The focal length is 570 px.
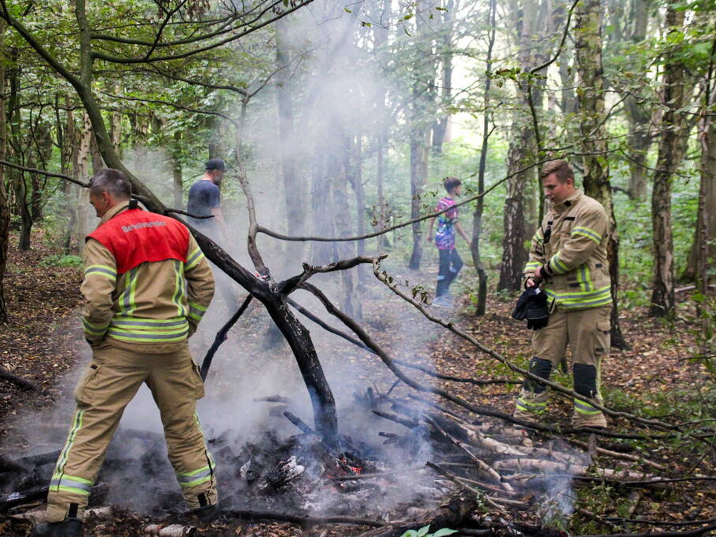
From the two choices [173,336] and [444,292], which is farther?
[444,292]

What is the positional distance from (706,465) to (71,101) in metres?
14.6

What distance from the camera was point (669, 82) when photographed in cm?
708

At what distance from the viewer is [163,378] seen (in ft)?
10.8

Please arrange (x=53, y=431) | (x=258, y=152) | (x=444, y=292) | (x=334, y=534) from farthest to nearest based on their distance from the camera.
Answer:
(x=258, y=152) > (x=444, y=292) > (x=53, y=431) > (x=334, y=534)

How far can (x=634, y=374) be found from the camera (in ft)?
19.8

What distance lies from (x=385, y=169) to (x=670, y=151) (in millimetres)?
14274

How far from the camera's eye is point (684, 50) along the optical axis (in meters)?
5.65

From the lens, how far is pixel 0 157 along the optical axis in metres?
7.45

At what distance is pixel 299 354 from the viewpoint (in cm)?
411

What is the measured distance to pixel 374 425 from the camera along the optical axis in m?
4.70

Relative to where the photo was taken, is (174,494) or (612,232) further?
(612,232)

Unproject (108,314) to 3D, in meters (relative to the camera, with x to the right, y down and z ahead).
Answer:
(-1.34, 0.24, 3.05)

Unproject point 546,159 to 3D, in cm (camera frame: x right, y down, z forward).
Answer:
(149, -87, 452)

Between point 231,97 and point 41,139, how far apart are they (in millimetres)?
9184

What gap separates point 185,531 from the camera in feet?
9.98

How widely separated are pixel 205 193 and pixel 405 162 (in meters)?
19.5

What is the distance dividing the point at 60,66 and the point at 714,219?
9452 mm

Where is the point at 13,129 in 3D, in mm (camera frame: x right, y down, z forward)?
(-8346, -3373, 13720)

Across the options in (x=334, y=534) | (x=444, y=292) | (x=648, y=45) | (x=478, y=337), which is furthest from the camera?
(x=444, y=292)

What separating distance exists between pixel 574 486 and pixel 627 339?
421cm

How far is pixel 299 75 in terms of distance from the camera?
747 centimetres
